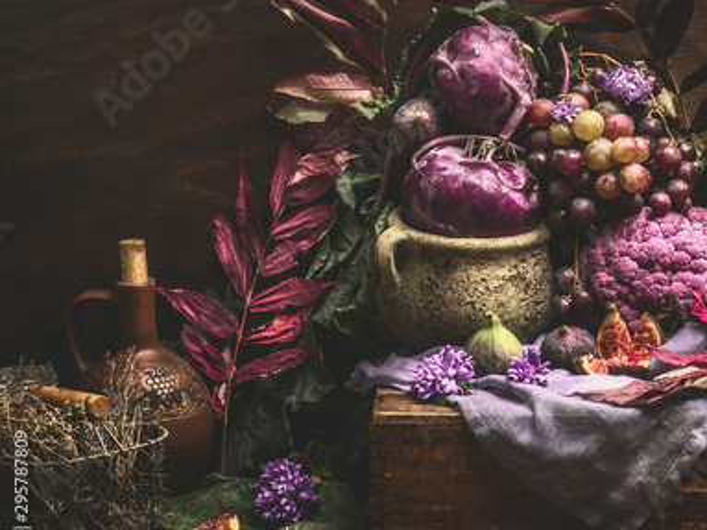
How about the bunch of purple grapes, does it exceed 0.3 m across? nope
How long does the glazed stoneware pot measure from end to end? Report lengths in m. 0.140 m
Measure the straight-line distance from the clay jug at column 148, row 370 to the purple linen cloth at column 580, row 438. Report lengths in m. 0.363 m
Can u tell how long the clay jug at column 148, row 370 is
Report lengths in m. 0.206 m
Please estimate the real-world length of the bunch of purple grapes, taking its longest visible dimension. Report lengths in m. 0.216 m
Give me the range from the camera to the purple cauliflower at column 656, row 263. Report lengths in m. 1.193 m
